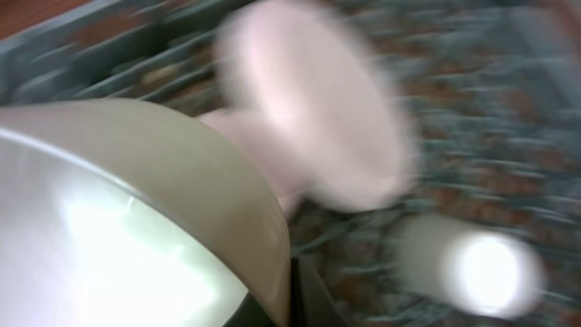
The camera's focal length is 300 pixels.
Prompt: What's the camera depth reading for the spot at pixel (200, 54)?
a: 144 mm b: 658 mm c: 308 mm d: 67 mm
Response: c

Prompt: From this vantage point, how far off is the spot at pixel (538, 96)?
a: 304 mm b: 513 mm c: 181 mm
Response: a

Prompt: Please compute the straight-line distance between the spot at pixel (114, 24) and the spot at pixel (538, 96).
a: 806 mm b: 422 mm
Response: b

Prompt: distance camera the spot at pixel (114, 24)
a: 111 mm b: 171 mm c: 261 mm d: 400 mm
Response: c

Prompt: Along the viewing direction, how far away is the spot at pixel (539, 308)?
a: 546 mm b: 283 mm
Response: b

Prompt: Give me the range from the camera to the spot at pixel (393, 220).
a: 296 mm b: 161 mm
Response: a

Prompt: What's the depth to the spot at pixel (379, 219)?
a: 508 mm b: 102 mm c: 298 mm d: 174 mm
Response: c

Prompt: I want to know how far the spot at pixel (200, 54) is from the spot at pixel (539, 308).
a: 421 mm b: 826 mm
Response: a

